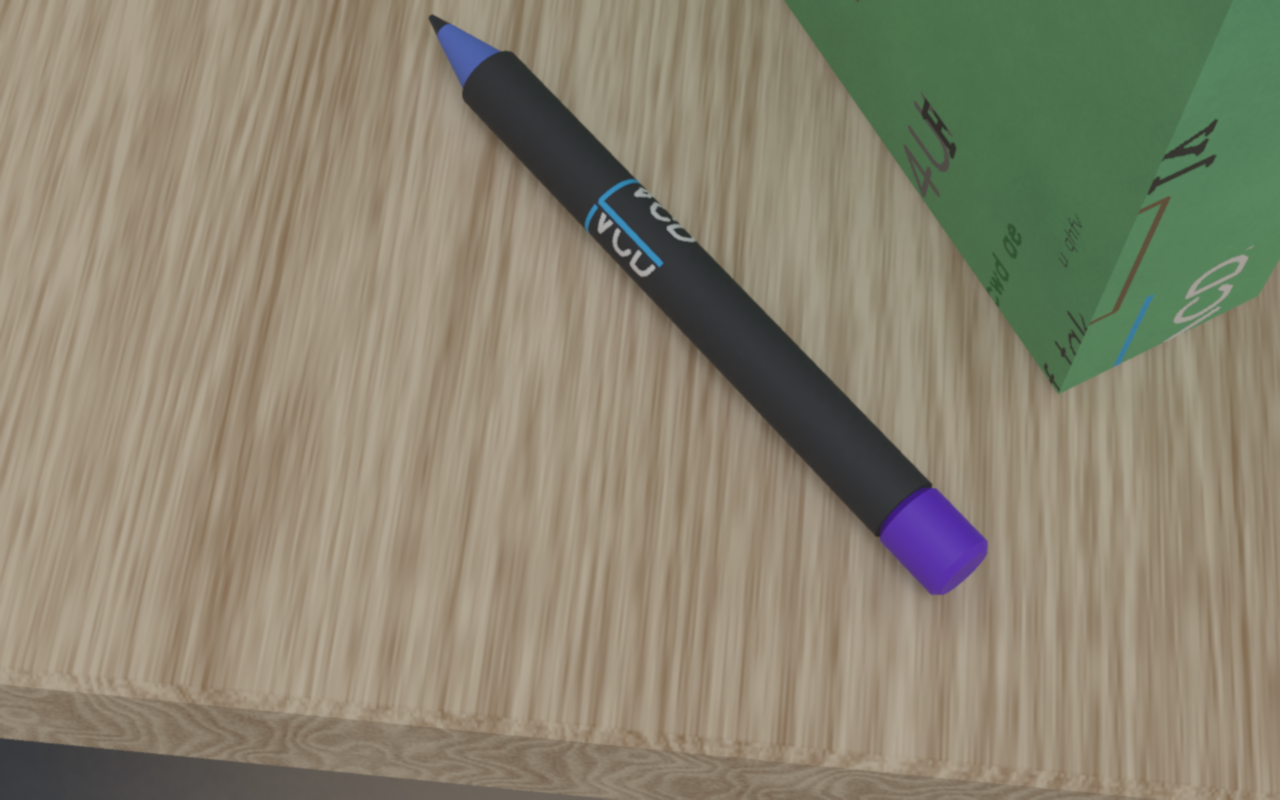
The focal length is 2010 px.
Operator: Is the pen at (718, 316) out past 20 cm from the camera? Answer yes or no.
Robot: yes
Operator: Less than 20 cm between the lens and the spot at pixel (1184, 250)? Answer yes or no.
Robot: no
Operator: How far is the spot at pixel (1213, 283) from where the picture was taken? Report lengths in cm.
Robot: That's 27.9 cm.
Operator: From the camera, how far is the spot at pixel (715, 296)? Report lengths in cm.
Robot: Approximately 28.1 cm.
